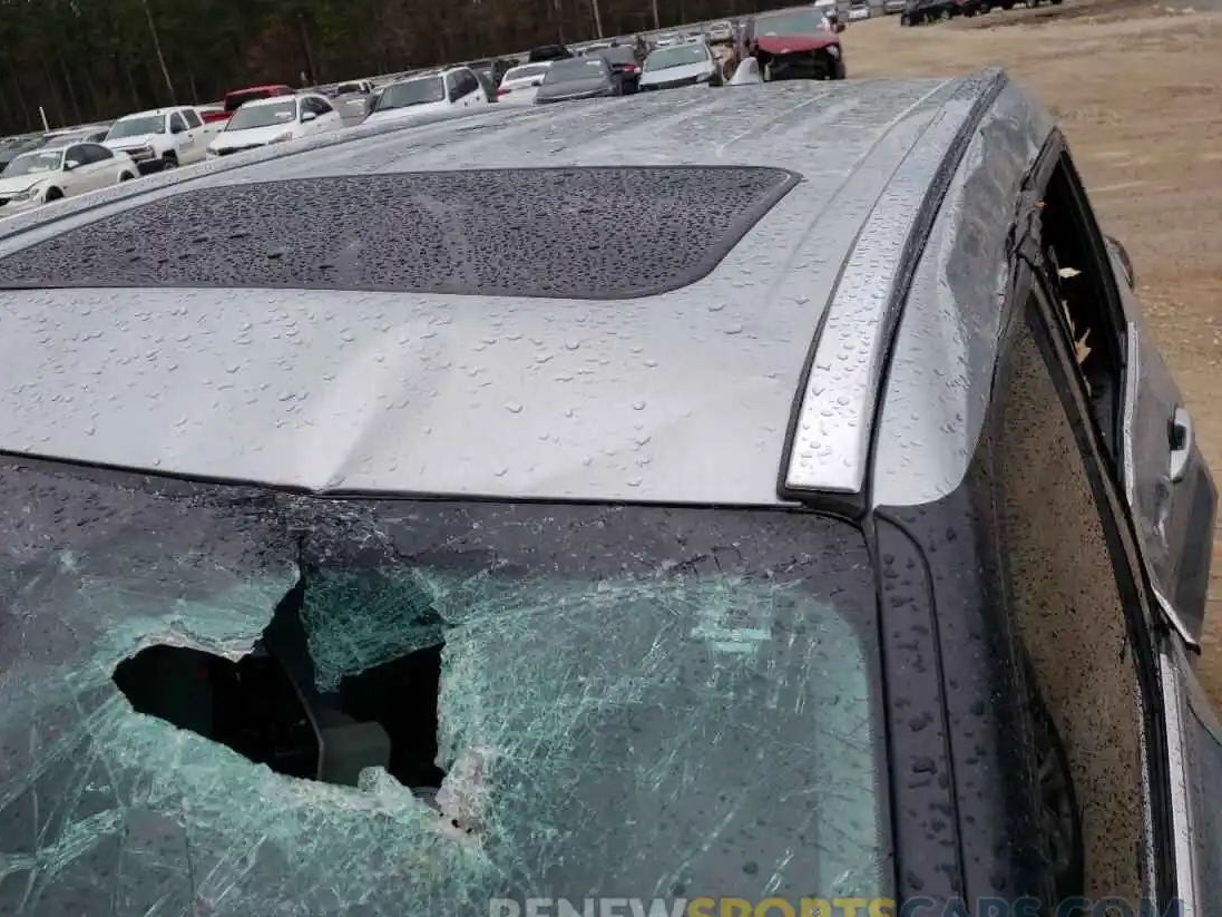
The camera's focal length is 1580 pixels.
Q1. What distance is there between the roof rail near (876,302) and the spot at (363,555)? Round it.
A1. The estimated distance from the spot at (363,555) to the roof rail near (876,302) is 114 cm.

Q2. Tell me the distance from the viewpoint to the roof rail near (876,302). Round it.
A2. The camera is separated from the roof rail near (876,302) by 316 cm.

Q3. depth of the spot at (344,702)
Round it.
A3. The camera sees the spot at (344,702) at a depth of 332 cm.

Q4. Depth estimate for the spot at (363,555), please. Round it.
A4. Seen from the camera, the spot at (363,555) lies at a depth of 314 cm.

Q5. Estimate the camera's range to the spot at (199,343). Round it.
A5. The scene depth at the spot at (199,343) is 347 cm.

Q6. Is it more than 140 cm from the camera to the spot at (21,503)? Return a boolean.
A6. true

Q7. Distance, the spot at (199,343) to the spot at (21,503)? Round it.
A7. Taking depth into account, the spot at (199,343) and the spot at (21,503) are 51 cm apart.

